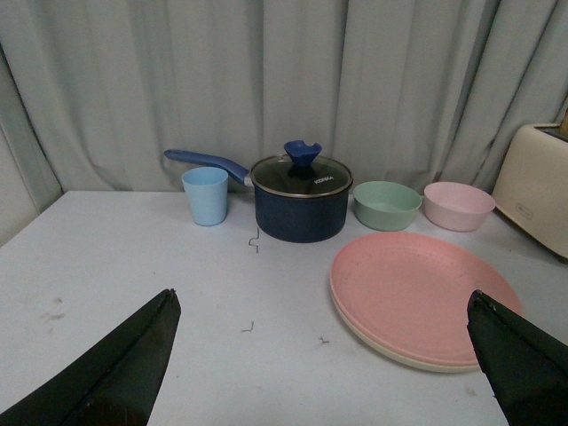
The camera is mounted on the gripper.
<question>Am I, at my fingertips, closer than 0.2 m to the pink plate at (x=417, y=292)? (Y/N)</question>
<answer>N</answer>
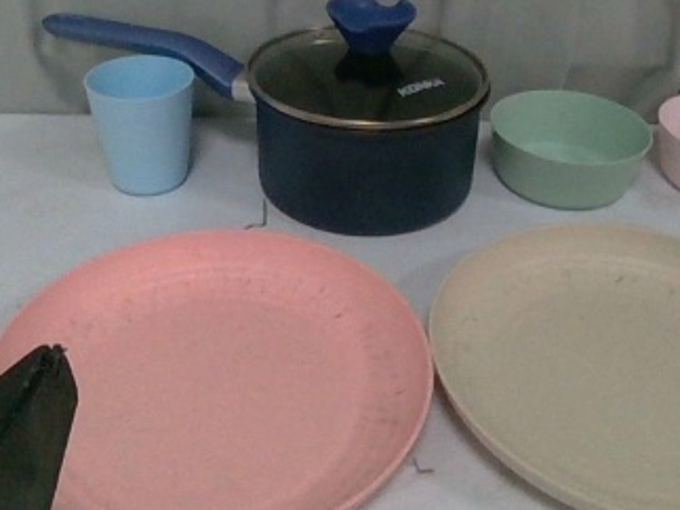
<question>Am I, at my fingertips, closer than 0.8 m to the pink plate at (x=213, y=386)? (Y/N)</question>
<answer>Y</answer>
